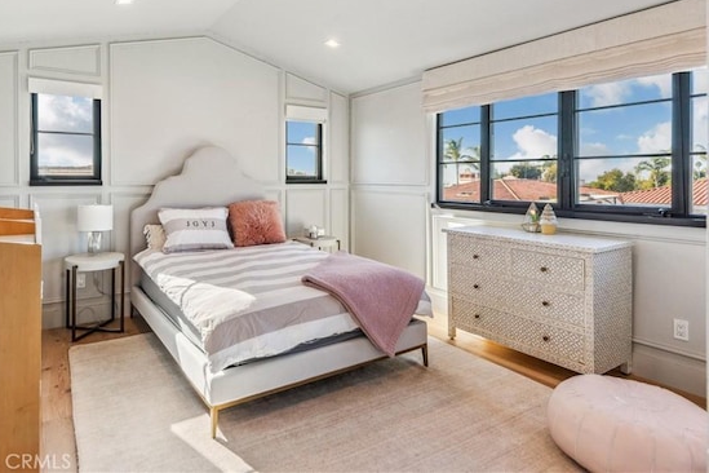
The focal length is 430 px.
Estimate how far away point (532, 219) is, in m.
3.215
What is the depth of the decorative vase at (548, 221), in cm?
311.7
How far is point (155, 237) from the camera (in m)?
3.859
